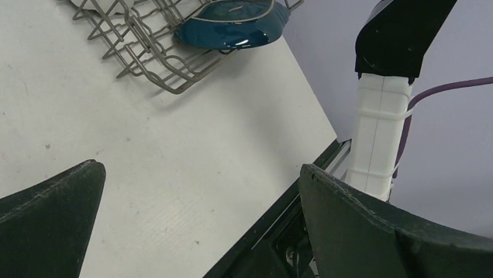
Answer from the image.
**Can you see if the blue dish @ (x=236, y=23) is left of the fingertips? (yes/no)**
no

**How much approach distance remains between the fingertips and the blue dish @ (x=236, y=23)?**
Around 34.3 cm forward.

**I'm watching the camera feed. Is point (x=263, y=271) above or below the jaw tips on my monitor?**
In the image, point (x=263, y=271) is below the jaw tips.

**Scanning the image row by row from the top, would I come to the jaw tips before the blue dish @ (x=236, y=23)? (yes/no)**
No.

